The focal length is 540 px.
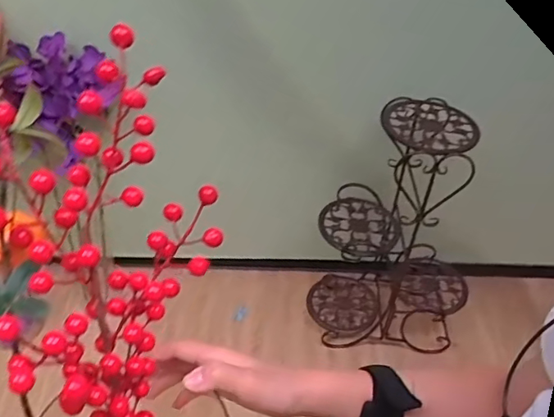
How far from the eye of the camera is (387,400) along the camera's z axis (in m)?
0.455

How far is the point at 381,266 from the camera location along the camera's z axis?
179.0cm

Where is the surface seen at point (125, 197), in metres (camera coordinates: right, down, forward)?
(-0.104, -0.008, 0.371)

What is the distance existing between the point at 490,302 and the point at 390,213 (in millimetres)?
492

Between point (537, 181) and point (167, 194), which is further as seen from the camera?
point (167, 194)

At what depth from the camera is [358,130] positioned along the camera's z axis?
1.374 metres

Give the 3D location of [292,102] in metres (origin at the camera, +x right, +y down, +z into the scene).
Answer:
(0.036, -0.251, 1.273)

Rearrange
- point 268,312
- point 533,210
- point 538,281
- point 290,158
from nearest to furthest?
point 533,210 → point 290,158 → point 538,281 → point 268,312

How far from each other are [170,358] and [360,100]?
93.9 cm

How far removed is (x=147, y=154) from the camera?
35.7 cm

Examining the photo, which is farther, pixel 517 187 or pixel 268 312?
pixel 268 312

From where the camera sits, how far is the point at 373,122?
135.7 cm

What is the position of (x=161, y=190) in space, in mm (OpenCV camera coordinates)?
(-334, -51, 1550)

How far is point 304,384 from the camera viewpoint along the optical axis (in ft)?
1.444

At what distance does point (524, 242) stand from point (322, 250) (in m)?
0.639

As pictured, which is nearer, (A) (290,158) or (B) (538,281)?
(A) (290,158)

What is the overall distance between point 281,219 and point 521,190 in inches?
27.44

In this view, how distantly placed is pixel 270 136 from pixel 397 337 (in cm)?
71.8

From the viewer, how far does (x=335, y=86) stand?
4.076ft

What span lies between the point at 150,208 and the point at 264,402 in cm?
126.2

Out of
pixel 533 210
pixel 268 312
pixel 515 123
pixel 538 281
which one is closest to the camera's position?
pixel 515 123

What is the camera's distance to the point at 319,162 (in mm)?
1464

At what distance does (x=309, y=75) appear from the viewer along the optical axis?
1.156m
